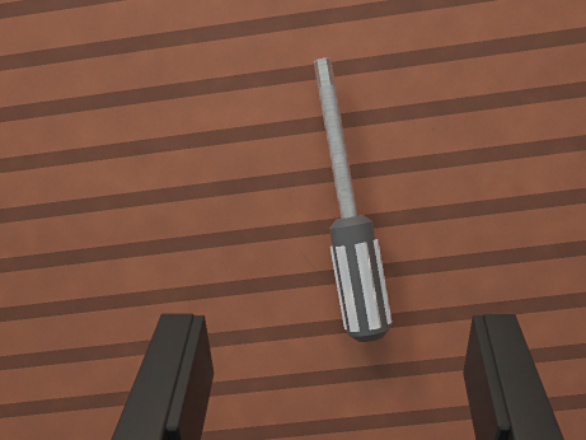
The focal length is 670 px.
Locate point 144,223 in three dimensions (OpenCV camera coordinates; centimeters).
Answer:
(-5.9, 0.1, 27.4)

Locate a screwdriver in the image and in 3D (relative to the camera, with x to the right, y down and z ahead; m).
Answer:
[351, 232], at (0.022, 0.005, 0.244)

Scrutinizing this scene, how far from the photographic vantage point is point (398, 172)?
0.846ft

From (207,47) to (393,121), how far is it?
7.8 cm

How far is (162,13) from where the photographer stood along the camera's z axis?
269 millimetres

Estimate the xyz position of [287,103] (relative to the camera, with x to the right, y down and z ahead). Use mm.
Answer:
(-2, -45, 263)

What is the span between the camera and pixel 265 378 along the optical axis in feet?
0.88

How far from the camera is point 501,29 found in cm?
25.0

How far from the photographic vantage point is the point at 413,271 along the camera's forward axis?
25.8 cm

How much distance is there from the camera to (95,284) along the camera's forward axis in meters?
0.28

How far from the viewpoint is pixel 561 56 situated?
247mm

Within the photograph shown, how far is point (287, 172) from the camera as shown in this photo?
26.4 centimetres
